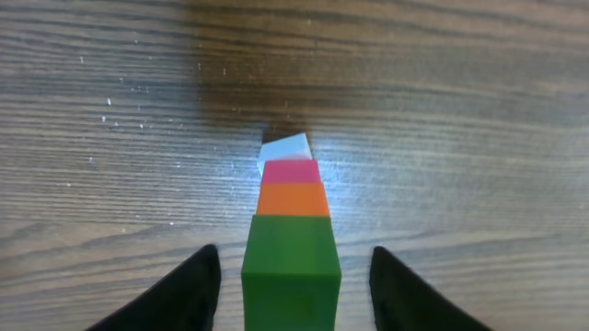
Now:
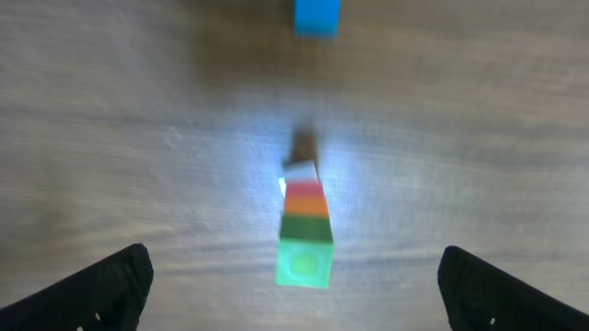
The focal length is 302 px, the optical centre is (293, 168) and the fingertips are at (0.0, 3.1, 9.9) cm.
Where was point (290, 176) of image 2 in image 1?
[273, 156]
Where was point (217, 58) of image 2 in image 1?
out of view
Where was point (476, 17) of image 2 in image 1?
out of view
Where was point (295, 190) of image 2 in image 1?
[281, 176]
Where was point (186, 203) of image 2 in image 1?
[141, 199]
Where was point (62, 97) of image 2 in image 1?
out of view
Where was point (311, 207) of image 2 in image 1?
[302, 206]
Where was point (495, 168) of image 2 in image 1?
[554, 124]
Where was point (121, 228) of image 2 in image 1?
[60, 234]
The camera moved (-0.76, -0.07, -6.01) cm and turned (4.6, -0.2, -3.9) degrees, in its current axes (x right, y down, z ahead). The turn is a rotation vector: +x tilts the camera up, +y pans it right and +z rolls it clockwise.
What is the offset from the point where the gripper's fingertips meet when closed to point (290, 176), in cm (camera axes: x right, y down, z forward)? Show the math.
Same point in image 1: (273, 156)
Lens distortion: small
With the camera's turn undone = (273, 156) rotated by (-4.6, 0.2, 3.9) degrees = (274, 179)
Parallax in x = 274 - 290 = -16 px
Pixels from centre = 274 - 293 = -19 px
Depth = (focal length * move right - pixels from centre * move ahead) / parallax = (302 * (-0.76) - (-19) * (-6.01)) / (-16) = (-229.52 - 114.19) / (-16) = -343.71 / (-16) = 21.5 cm
Right of the camera = (x - centre x) * depth / focal length = (290 - 293) * 21.5 / 302 = -0.2 cm
Down from the camera = (y - centre y) * depth / focal length = (176 - 168) * 21.5 / 302 = 0.6 cm
From the fingertips = (right, down, depth) - fingertips = (-0.2, 0.6, 21.5) - (0.0, 3.1, 9.9) = (-0.2, -2.5, 11.6) cm
Between the fingers? no
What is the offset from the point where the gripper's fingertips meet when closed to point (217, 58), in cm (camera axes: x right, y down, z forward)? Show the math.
Same point in image 1: out of view, so can't triangulate
Depth ~ 20.5 cm
Right of the camera = (x - centre x) * depth / focal length = (217 - 293) * 20.5 / 302 = -5.2 cm
Down from the camera = (y - centre y) * depth / focal length = (58 - 168) * 20.5 / 302 = -7.5 cm
From the fingertips = (right, down, depth) - fingertips = (-5.2, -7.5, 20.5) - (0.0, 3.1, 9.9) = (-5.2, -10.6, 10.6) cm
Between the fingers? no
